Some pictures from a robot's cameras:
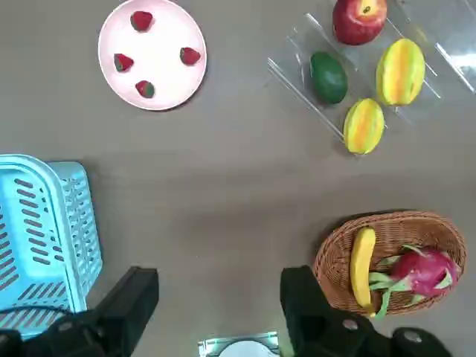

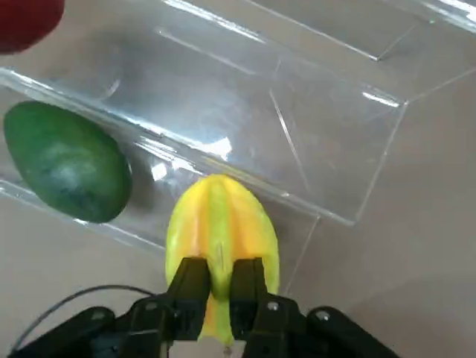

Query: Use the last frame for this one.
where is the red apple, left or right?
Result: left
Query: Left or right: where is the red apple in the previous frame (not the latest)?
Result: right
